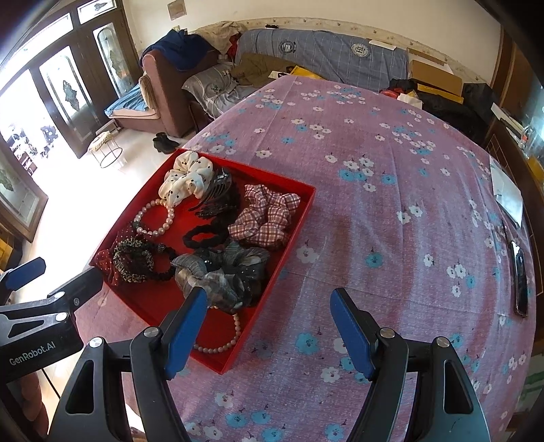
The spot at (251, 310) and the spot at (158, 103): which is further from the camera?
the spot at (158, 103)
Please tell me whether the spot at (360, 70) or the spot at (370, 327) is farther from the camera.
the spot at (360, 70)
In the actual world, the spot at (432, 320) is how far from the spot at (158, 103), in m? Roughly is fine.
2.06m
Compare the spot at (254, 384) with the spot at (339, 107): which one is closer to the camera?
the spot at (254, 384)
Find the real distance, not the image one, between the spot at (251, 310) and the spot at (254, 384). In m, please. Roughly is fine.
0.08m
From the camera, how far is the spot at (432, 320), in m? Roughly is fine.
0.19m
